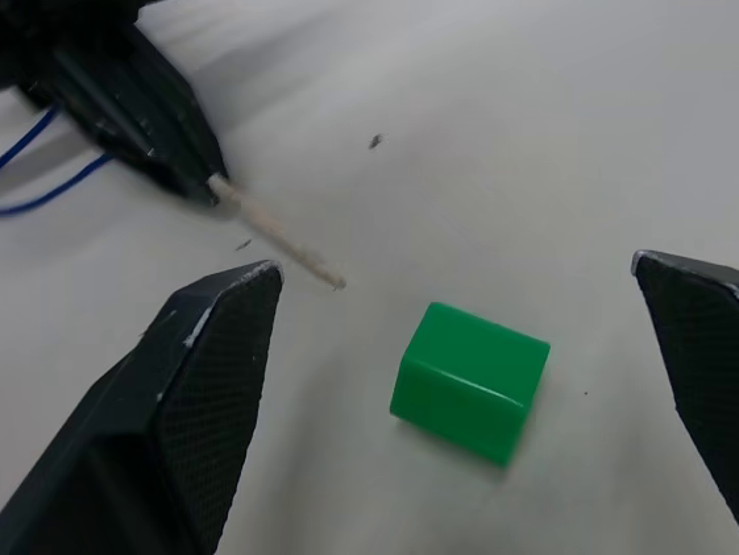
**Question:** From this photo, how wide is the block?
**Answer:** 2.9 cm.

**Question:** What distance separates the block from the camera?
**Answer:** 11.0 cm.

